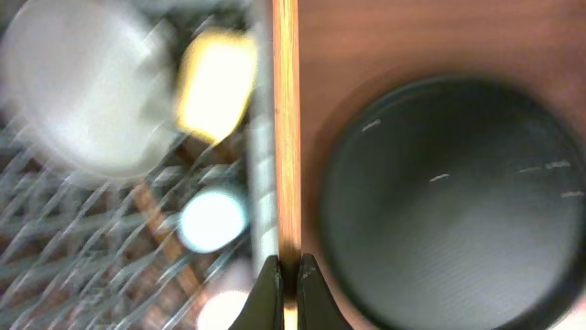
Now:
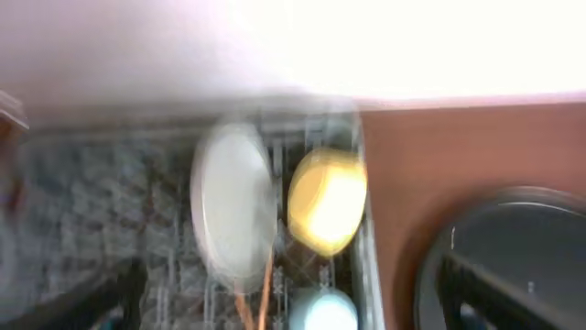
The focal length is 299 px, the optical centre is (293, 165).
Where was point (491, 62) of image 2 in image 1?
out of view
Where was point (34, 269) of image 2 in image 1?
out of view
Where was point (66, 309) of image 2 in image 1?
on the gripper
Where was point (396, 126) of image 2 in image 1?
out of view
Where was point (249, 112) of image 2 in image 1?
out of view
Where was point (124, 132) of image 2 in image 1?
out of view
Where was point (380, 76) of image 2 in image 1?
out of view
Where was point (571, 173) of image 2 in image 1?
[531, 39]
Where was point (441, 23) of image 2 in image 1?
out of view
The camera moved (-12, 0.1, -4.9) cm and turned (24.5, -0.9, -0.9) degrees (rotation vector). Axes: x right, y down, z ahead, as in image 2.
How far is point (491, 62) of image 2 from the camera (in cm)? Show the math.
Same point in image 1: out of view, so can't triangulate
Depth ~ 43.3 cm
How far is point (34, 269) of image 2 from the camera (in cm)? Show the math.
Same point in image 1: out of view, so can't triangulate
Depth ~ 39.9 cm
